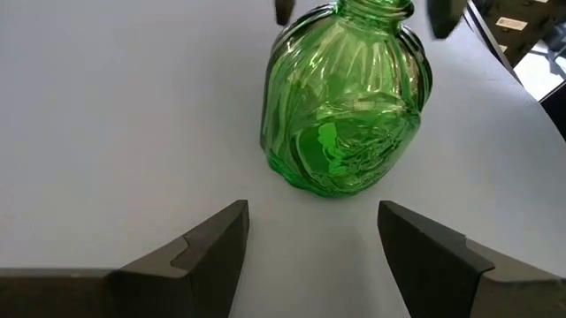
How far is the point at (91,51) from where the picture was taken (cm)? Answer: approx. 16.5 centimeters
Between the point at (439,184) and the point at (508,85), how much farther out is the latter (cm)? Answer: approx. 7.1 centimeters
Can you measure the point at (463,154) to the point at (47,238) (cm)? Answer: approx. 19.3 centimeters
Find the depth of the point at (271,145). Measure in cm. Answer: approx. 11.7 centimeters
